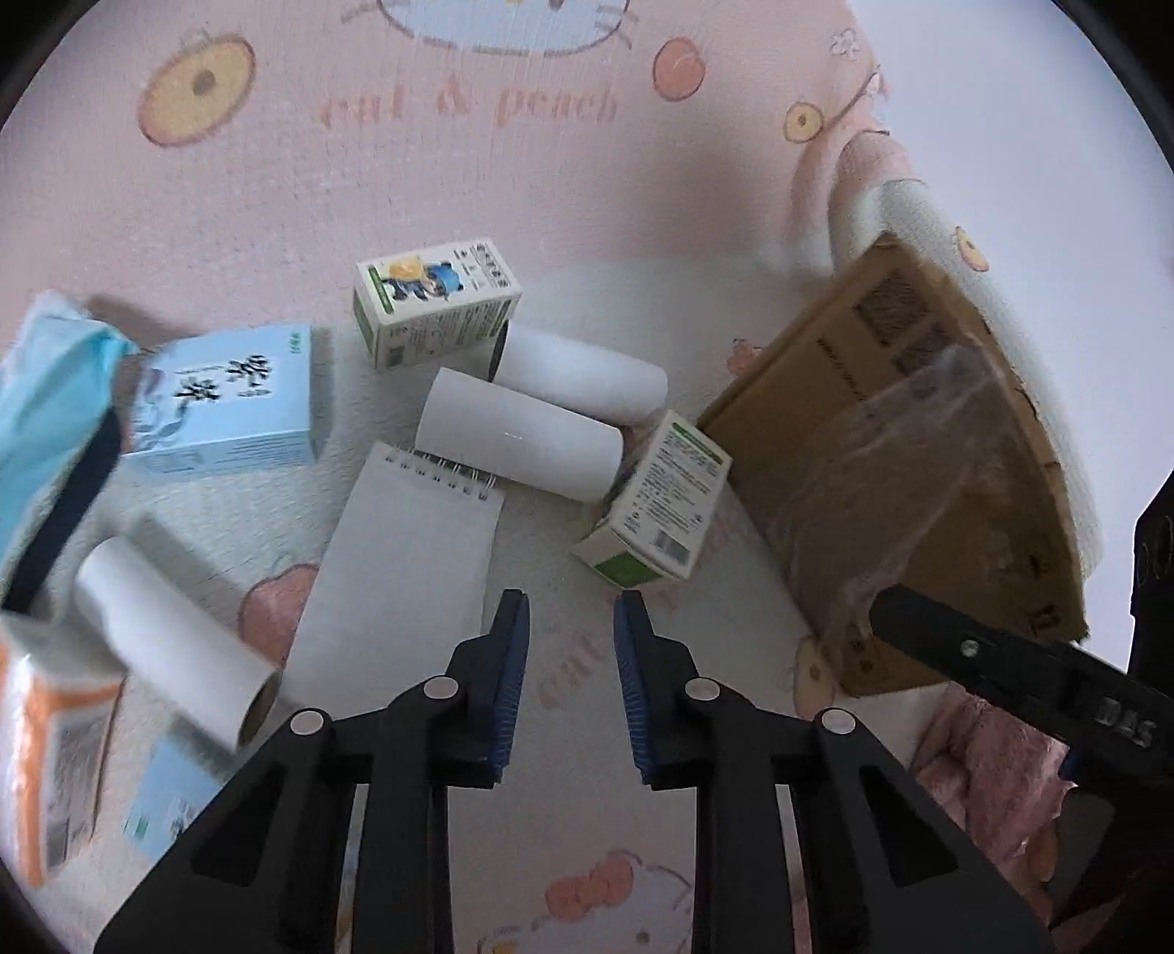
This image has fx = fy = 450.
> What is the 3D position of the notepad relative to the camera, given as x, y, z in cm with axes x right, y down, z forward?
(-8.1, 4.6, 18.1)
